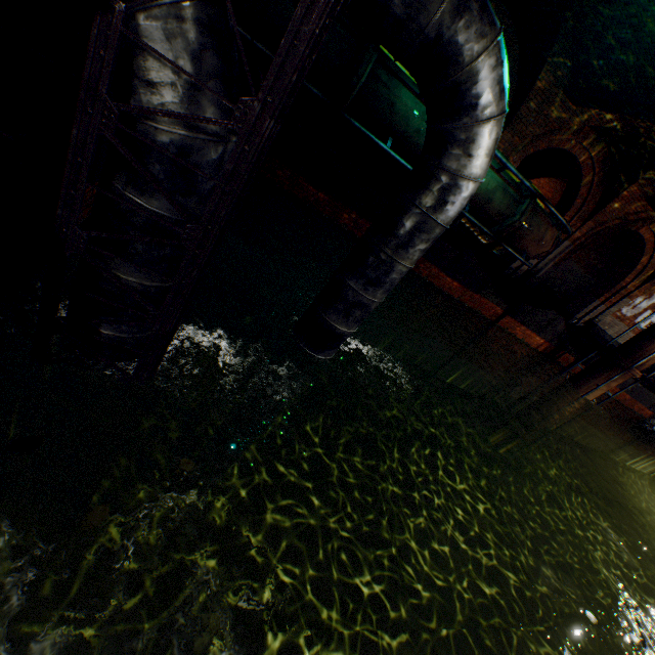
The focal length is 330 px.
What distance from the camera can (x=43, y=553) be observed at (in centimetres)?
405

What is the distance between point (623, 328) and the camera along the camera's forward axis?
1576 centimetres

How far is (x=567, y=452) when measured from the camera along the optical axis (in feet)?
56.3

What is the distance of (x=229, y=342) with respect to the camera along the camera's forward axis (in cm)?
883

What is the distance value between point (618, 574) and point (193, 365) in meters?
17.9

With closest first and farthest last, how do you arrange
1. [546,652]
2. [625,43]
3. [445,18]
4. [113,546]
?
[445,18], [113,546], [625,43], [546,652]

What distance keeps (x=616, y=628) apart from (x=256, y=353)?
45.4 ft

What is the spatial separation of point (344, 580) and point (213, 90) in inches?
312

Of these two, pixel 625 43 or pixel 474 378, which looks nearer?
pixel 625 43

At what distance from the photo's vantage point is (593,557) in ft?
40.7

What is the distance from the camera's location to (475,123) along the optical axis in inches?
99.9

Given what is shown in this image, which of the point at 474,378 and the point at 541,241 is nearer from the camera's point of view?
the point at 541,241

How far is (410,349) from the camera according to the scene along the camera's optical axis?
39.4ft

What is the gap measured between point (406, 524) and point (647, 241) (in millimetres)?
14046

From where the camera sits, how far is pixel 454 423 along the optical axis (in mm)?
12883

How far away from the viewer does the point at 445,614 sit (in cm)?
715

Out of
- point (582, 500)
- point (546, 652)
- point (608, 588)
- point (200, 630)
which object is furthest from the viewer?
point (582, 500)

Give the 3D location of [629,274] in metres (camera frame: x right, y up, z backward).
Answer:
(12.67, 2.21, -13.72)

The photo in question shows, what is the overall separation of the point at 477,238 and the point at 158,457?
14206 mm

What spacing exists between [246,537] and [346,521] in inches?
97.6

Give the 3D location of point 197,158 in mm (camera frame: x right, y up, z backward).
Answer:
(-661, 858, -1658)

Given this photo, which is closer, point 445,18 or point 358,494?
point 445,18

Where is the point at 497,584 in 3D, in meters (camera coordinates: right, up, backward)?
(4.58, -6.92, -8.80)
